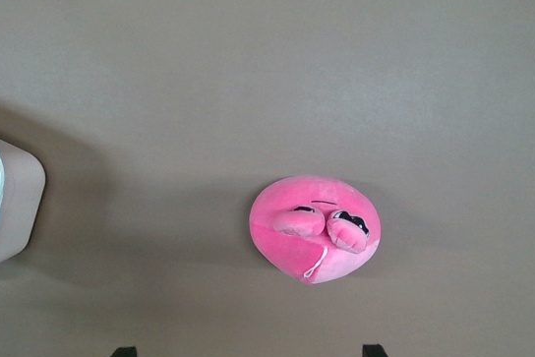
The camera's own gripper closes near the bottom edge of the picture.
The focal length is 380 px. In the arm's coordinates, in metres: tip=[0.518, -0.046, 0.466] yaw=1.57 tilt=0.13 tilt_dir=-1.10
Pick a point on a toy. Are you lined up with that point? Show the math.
Toy: at (315, 228)
Spot straight below the gripper: (292, 223)
Offset right in the picture ≈ 0.025 m
Offset up in the picture ≈ -0.007 m
Picture right, in the arm's axes = (cos(yaw), sin(yaw)) = (cos(1.57), sin(1.57)) = (0.001, 1.000)
Picture up, in the arm's axes = (-sin(yaw), cos(yaw)) = (-1.000, 0.001)
Move = offset right × picture right + offset up × picture up = 0.025 × (0.001, 1.000) + (-0.007) × (-1.000, 0.001) = (0.007, 0.025) m
Goal = tip + move = (0.518, -0.046) + (0.007, 0.025) = (0.525, -0.021) m
Distance to move = √(0.007² + 0.025²) = 0.026 m
Lined up (within 0.02 m)? 0.026 ≥ 0.02, so no
